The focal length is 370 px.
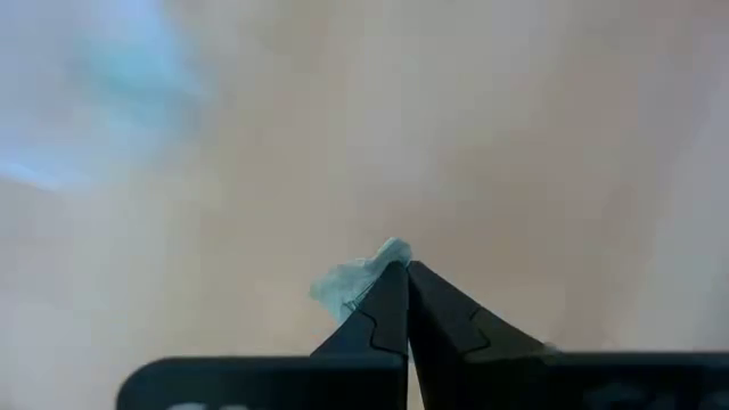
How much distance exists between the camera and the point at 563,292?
6.25 inches

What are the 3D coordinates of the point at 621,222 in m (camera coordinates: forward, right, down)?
(0.152, 0.105, 0.006)

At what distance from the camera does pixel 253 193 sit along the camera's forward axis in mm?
186

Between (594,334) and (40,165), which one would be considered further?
(40,165)

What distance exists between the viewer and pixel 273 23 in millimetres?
178

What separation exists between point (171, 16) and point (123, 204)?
0.341 ft

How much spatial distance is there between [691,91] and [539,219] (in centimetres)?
7.5

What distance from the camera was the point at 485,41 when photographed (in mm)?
158

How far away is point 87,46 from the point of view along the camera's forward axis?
0.201m

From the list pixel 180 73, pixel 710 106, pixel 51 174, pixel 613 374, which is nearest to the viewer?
pixel 613 374

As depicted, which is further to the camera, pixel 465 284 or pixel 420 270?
pixel 465 284

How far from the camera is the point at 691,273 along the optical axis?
148 millimetres

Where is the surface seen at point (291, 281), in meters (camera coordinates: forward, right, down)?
(0.185, -0.039, 0.037)

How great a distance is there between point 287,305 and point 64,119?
0.166 metres

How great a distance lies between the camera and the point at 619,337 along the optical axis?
15.5cm

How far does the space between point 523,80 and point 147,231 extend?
0.204 m

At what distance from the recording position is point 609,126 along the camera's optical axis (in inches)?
5.92

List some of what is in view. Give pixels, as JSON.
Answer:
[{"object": "crinkled wrapper", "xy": [363, 273]}]
